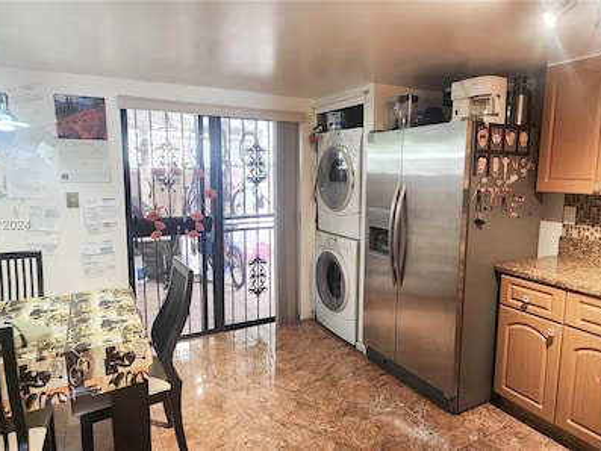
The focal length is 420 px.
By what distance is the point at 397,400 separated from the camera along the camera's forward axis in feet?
8.33

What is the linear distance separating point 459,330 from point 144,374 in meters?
1.63

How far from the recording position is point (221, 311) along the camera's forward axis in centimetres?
363

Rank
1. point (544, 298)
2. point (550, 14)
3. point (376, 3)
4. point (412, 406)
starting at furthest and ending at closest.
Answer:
point (412, 406) > point (544, 298) > point (376, 3) > point (550, 14)

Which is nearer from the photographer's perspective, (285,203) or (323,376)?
(323,376)

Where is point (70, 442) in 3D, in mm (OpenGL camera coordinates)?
(-1189, -1129, -2226)

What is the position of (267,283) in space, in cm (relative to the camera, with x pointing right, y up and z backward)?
(-30, -53, -383)

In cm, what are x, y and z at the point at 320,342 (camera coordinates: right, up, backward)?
(17, -96, -340)

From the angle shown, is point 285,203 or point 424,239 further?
point 285,203

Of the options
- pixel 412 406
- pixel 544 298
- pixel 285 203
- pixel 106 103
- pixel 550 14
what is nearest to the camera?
pixel 550 14

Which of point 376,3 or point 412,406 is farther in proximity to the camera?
point 412,406

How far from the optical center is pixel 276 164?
11.5ft

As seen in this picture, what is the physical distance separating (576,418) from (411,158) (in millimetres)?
1598

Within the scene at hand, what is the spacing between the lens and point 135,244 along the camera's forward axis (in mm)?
3240

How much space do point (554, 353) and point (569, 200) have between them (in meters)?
0.98

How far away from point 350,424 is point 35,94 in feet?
9.26

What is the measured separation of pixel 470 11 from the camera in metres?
1.61

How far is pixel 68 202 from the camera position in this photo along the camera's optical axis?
115 inches

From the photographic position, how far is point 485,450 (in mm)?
2052

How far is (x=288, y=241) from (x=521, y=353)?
78.9 inches

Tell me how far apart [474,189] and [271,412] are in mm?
1710

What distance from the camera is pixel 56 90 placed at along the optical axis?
281 cm

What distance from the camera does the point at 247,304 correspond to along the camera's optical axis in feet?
12.6
